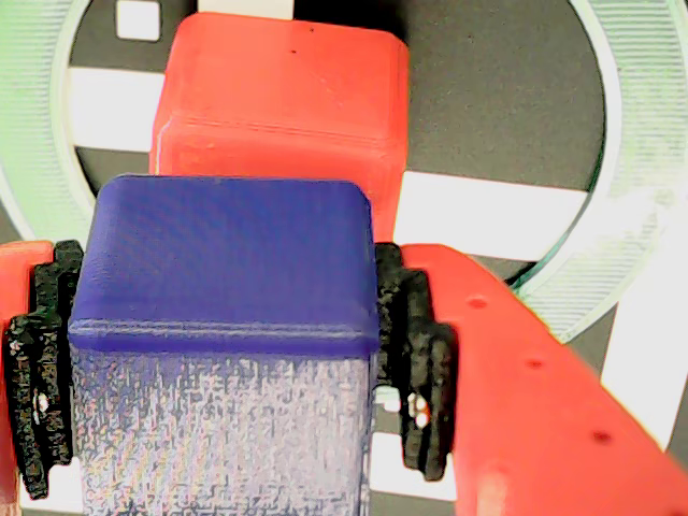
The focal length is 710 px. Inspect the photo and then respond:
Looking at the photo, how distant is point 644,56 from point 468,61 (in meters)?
0.04

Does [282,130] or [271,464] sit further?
[282,130]

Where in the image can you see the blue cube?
(227,290)

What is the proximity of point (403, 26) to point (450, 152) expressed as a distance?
35 mm

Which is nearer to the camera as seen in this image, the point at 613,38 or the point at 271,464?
the point at 271,464

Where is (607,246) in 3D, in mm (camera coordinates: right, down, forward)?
(66, -2, 193)

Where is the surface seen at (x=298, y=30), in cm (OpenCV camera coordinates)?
(-1.7, -5.2, 16.5)

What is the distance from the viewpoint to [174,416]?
10.3 centimetres

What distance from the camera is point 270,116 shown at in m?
0.15

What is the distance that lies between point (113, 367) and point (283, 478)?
3.0 cm

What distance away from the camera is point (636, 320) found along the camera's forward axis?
203mm

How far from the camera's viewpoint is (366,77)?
6.19 inches

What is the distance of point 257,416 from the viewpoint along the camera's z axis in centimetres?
10.4

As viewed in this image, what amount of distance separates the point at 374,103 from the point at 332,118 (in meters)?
0.01

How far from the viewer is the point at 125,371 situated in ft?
0.33

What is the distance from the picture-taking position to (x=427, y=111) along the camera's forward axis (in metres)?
0.18

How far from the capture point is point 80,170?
0.642ft

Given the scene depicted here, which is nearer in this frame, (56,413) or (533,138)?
(56,413)
